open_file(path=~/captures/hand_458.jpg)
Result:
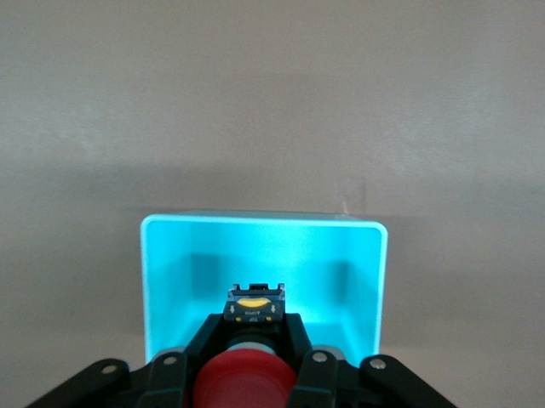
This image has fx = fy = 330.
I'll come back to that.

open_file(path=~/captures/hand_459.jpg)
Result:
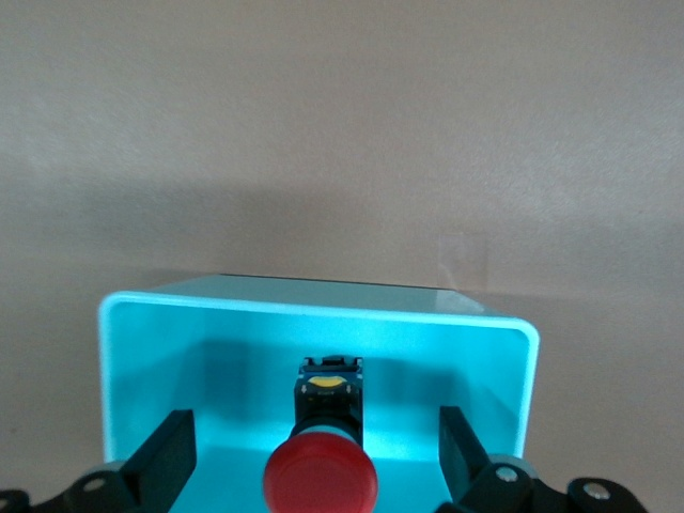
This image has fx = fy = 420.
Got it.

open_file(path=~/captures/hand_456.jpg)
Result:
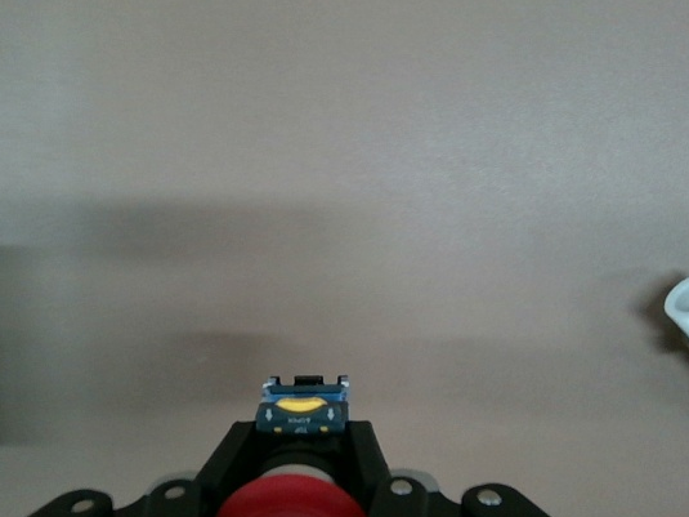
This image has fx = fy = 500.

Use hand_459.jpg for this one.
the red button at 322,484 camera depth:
5.3 inches
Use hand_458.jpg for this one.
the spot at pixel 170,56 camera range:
9.6 inches
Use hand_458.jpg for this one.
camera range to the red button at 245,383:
4.4 inches
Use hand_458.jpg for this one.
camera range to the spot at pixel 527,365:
10.7 inches
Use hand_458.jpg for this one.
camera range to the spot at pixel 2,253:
10.7 inches
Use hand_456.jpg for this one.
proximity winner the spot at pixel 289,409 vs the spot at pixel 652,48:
the spot at pixel 289,409
